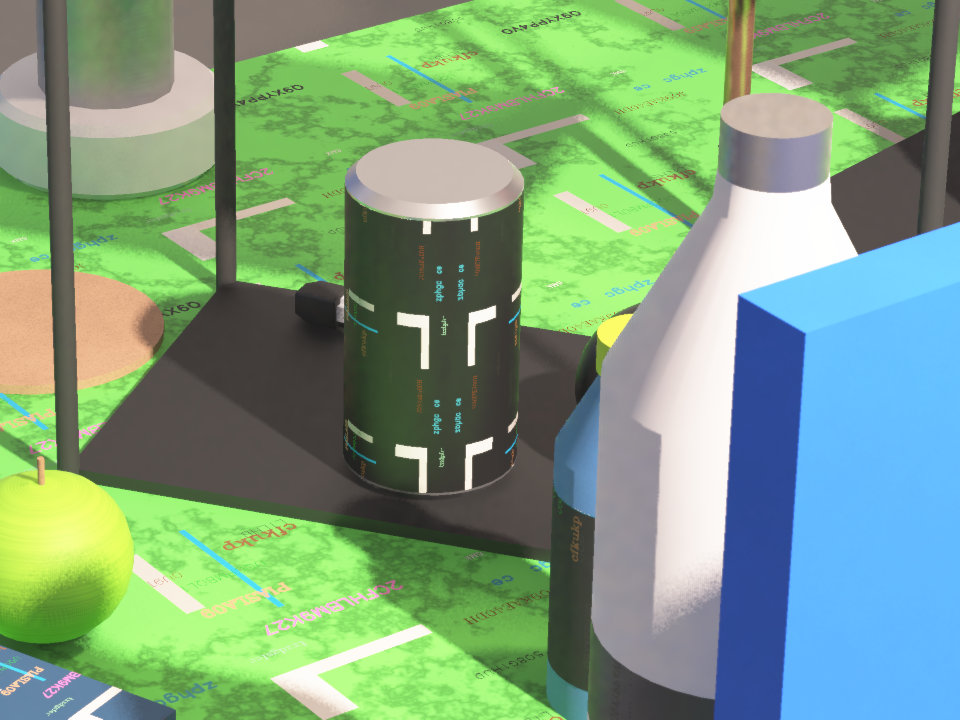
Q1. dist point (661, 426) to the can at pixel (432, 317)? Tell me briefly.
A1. They're about 0.40 m apart.

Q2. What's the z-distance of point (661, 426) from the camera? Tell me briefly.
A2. The depth is 1.07 m.

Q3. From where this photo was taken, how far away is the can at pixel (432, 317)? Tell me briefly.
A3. Around 1.46 m.

